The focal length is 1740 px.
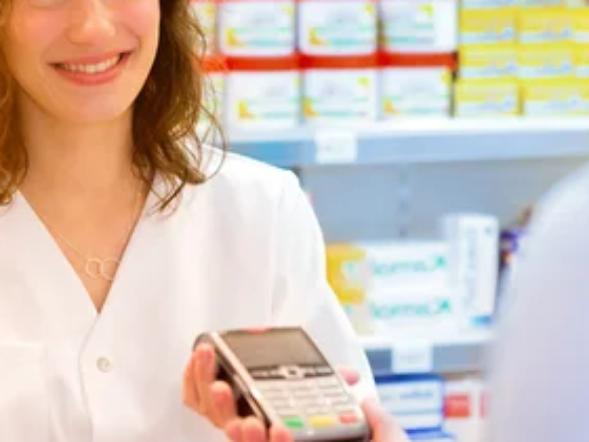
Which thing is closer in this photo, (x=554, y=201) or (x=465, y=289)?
(x=554, y=201)

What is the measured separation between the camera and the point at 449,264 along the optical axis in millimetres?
3766

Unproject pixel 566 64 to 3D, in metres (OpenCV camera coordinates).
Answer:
(0.59, -0.34, 3.75)

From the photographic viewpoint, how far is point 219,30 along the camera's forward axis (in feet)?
11.5

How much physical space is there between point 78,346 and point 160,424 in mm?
137

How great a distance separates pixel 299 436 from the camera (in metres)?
1.57

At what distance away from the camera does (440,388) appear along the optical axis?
3.74 metres

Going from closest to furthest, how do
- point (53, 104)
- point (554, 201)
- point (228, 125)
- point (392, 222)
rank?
point (554, 201) → point (53, 104) → point (228, 125) → point (392, 222)

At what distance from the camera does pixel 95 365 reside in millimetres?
2099

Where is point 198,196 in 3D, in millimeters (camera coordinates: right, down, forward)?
(-123, -31, 2227)

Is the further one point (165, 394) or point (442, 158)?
point (442, 158)

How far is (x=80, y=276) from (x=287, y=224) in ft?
0.89

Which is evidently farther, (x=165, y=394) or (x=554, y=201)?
(x=165, y=394)

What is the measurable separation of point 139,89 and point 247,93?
4.30ft

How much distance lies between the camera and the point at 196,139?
2292 mm

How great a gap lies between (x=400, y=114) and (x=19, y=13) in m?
1.62

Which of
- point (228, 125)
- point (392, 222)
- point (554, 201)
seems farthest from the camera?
point (392, 222)

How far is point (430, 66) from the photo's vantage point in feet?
11.9

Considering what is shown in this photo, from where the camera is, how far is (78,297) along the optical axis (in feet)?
6.98

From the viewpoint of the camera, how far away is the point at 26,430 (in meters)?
2.06

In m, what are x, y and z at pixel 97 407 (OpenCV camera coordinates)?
(-0.23, 0.22, 2.07)

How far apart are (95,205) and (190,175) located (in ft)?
0.41

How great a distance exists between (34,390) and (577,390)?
1.31 meters
